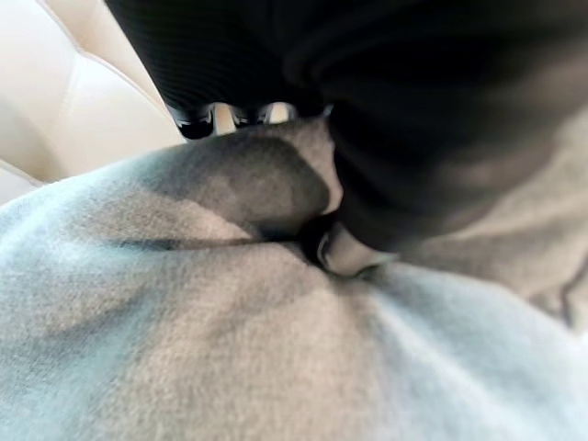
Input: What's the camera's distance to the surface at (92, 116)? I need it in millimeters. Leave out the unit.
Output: 386
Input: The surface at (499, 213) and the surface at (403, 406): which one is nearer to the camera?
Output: surface at (403, 406)
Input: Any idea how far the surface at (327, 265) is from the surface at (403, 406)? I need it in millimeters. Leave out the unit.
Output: 43
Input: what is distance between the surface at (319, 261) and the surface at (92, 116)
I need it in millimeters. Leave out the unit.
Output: 441
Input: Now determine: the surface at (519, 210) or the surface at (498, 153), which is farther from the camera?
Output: surface at (519, 210)
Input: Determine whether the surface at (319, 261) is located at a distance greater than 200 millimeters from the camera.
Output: no
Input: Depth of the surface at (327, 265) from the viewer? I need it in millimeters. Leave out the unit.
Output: 93
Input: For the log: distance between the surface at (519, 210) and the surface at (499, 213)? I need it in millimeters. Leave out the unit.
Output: 7
